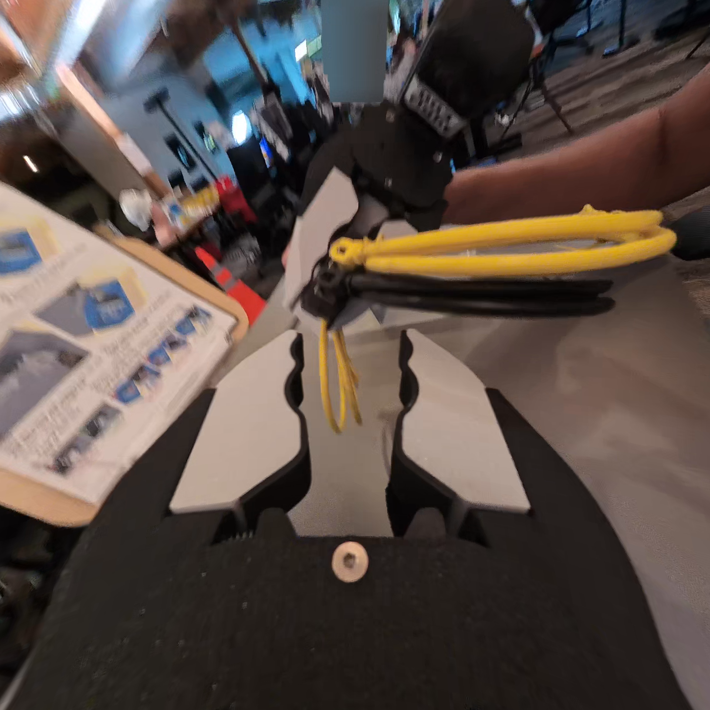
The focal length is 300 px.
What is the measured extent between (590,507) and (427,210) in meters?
0.20

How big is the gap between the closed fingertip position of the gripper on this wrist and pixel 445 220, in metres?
0.24

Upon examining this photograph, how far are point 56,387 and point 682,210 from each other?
197.2cm

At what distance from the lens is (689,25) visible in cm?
219.0

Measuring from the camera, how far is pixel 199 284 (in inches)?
18.78

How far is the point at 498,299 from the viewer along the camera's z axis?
0.12 m

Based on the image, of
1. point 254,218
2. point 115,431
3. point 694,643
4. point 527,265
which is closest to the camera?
point 527,265

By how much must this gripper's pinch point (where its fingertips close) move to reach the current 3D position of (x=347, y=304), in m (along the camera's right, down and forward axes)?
(-0.003, -0.019, 0.027)

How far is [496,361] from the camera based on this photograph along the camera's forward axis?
35.6 centimetres

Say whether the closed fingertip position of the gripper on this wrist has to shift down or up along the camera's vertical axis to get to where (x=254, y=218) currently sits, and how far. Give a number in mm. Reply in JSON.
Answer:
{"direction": "up", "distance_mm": 1225}

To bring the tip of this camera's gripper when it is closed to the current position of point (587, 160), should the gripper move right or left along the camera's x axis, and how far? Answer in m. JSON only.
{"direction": "right", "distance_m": 0.228}

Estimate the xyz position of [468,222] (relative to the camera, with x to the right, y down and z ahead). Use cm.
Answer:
(12.1, -14.1, 31.7)

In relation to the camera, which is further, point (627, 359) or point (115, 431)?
point (115, 431)

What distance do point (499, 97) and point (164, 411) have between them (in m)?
0.44

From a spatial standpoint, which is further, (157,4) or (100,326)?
(157,4)

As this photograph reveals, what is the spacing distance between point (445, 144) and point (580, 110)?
3.08m

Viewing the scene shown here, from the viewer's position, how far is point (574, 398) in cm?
28.6

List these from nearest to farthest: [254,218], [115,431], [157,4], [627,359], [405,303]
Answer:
[405,303] < [627,359] < [115,431] < [254,218] < [157,4]

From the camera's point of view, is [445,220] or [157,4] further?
[157,4]

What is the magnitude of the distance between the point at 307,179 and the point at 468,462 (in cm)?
18.9

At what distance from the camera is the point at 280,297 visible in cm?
80.5

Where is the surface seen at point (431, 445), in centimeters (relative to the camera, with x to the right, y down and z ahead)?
(1.9, 2.2, 7.4)

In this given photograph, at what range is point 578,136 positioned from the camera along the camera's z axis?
1.98 meters

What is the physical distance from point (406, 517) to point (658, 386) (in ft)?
0.83

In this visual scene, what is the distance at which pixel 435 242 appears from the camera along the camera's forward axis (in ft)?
0.38

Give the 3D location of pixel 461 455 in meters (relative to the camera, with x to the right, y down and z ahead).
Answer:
(0.025, 0.024, 0.071)

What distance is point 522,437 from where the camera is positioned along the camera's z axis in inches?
2.99
